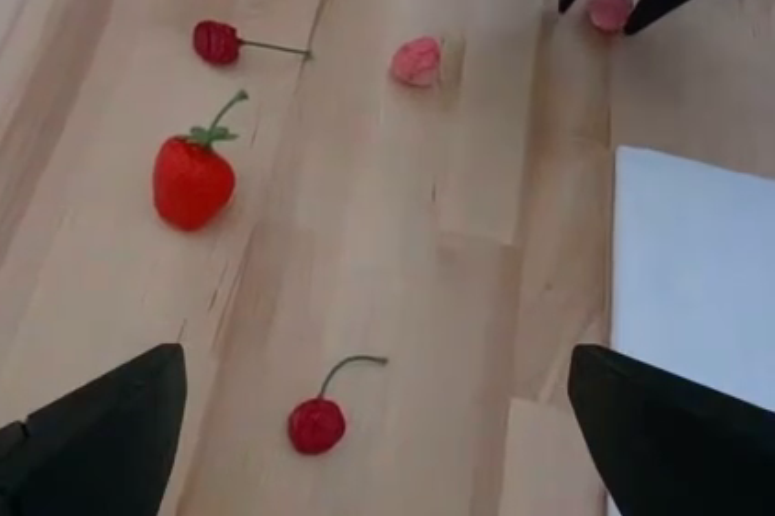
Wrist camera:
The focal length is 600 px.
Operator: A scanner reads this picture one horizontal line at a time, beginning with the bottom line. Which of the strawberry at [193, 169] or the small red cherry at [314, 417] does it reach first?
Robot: the small red cherry
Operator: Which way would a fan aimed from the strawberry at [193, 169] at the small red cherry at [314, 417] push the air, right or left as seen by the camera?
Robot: right
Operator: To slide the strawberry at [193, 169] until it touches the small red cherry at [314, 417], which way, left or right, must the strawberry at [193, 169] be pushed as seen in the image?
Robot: right
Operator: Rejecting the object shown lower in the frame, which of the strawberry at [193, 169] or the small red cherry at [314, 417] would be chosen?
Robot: the strawberry
